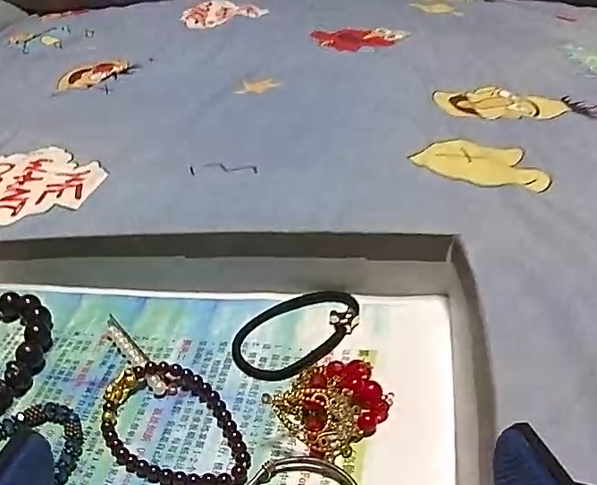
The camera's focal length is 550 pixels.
Give me the depth of the spot at column 332, row 190.
357mm

Is the spot at column 276, row 420 more than 400mm from where the picture was taken? Yes or no?
no

Give me the range from the camera to the spot at column 192, row 143.
446mm

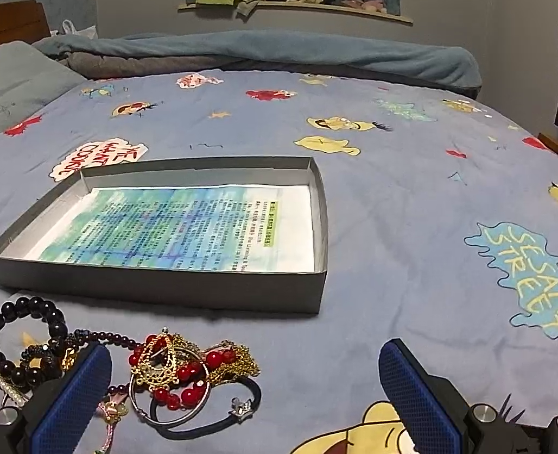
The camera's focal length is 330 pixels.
Give me the depth of the spot at column 291, row 125.
583mm

Is the spot at column 213, row 68 more than 2000mm from where the picture was taken? Yes or no?
no

Give me the range from the camera to the spot at column 282, row 90.
852mm

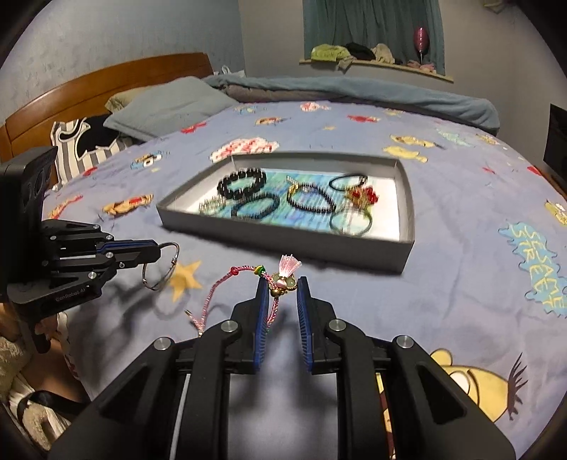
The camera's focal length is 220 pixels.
Give me the depth of the spot at column 177, row 281.
195mm

Is the spot at column 390, row 70 more than 3000mm from where the picture was taken? Yes or no?
no

Give me the range from the camera to the spot at column 136, row 343.
145mm

